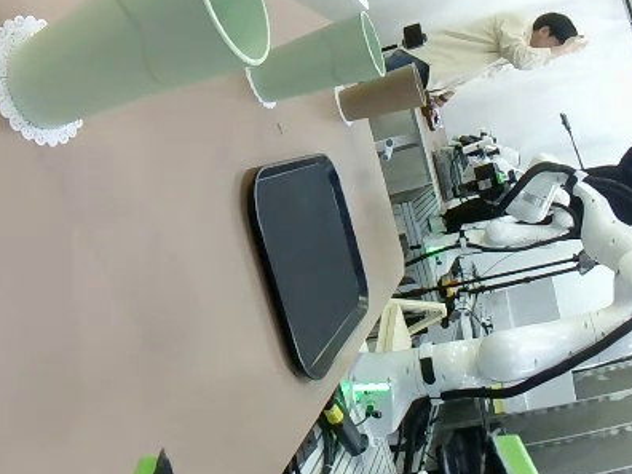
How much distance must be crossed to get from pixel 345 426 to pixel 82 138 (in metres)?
0.750

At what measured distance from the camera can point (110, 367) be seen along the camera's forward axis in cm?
37.3

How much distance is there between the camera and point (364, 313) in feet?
3.169

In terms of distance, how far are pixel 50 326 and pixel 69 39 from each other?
17.3cm

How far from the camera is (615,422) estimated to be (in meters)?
3.422

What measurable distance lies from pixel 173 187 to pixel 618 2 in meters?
4.295

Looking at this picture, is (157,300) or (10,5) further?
(157,300)

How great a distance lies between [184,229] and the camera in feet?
1.690

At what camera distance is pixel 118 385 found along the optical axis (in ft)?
1.232

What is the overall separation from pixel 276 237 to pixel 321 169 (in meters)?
0.247

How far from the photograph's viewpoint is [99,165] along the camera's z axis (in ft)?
1.365

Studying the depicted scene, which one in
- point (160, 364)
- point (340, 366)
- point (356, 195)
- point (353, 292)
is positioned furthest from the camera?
point (356, 195)

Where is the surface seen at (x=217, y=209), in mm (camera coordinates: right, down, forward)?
(-100, -28, 587)

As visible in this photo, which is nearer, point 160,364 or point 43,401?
point 43,401

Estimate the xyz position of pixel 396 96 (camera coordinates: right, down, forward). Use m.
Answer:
(0.152, -0.268, 1.075)

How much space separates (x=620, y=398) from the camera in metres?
3.575

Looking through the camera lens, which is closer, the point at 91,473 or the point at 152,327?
the point at 91,473

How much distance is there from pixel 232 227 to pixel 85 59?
326 mm

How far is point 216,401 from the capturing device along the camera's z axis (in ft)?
1.614

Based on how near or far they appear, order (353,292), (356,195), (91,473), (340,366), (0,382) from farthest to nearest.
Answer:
(356,195), (353,292), (340,366), (91,473), (0,382)

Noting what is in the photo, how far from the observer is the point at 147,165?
18.90 inches

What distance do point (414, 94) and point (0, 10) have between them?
0.834 m

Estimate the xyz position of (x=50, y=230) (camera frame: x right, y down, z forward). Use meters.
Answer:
(-0.172, -0.005, 0.349)
